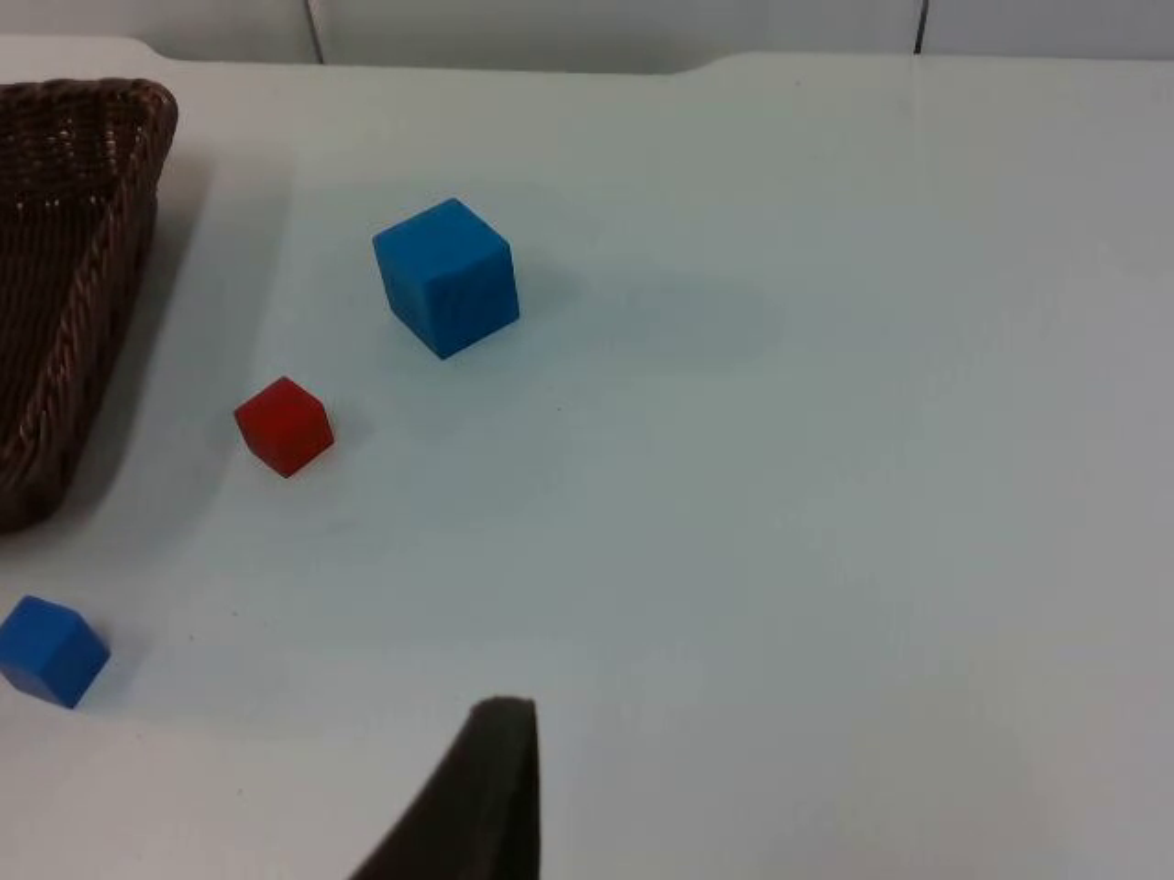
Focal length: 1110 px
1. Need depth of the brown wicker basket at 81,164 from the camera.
approximately 64 centimetres
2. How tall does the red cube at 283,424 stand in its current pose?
approximately 3 centimetres
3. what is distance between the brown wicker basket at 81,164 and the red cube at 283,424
approximately 25 centimetres
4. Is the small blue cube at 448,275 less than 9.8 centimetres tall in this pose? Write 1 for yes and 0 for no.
1
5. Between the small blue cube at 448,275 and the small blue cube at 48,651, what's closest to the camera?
the small blue cube at 48,651
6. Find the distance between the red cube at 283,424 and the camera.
approximately 50 centimetres
